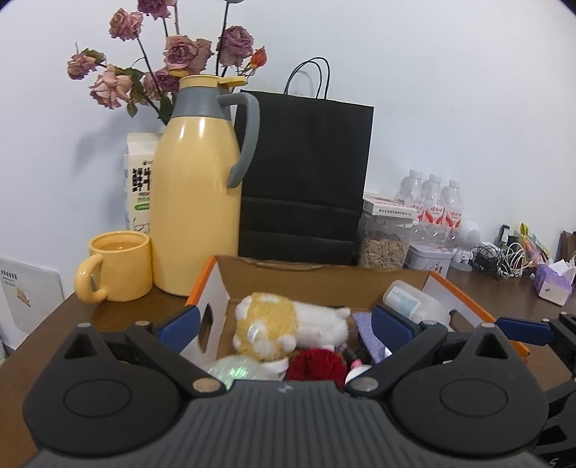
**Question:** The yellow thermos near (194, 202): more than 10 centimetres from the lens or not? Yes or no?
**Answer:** yes

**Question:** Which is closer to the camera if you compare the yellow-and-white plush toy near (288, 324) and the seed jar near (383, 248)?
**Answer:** the yellow-and-white plush toy

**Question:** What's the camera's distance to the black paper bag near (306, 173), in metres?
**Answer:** 0.479 metres

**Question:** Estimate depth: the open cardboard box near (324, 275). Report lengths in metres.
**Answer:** 0.362 metres

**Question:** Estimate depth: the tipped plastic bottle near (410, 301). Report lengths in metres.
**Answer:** 0.308 metres

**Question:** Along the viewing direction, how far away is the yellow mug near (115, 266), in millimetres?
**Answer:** 302 millimetres

